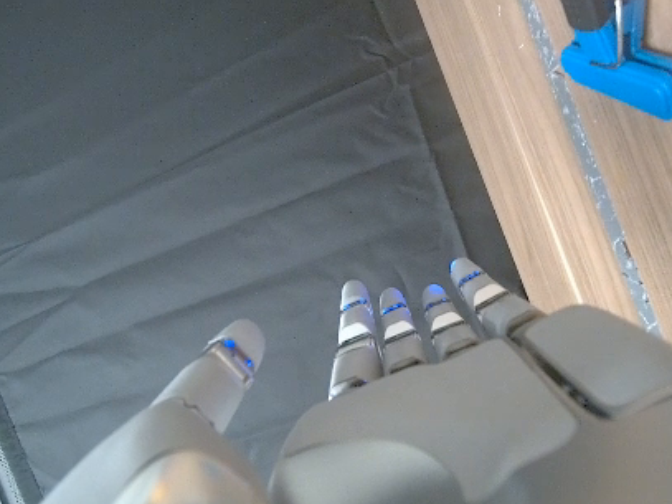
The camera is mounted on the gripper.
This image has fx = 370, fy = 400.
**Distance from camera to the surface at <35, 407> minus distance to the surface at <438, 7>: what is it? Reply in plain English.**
Taking the surface at <438, 7> as the reference, the surface at <35, 407> is farther away by 26.9 cm.

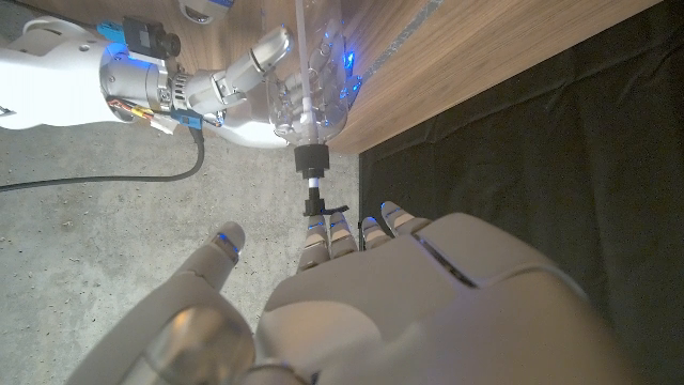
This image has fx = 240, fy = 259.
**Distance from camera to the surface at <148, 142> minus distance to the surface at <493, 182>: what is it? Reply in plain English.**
Taking the surface at <493, 182> as the reference, the surface at <148, 142> is farther away by 22.0 cm.

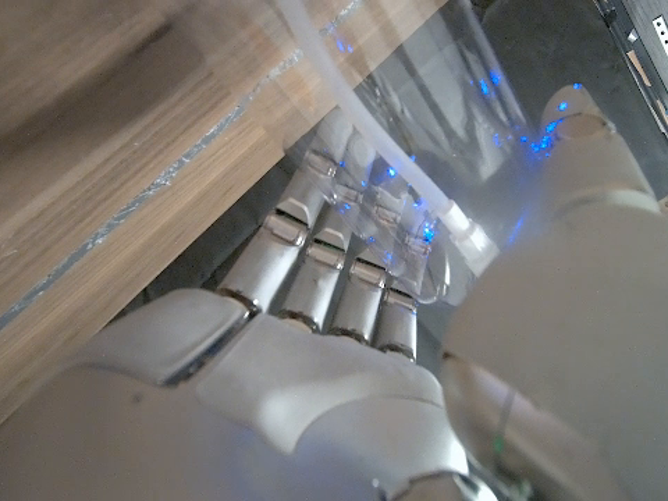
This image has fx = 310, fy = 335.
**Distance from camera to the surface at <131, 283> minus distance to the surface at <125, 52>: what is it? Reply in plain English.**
Taking the surface at <125, 52> as the reference, the surface at <131, 283> is farther away by 28.2 cm.

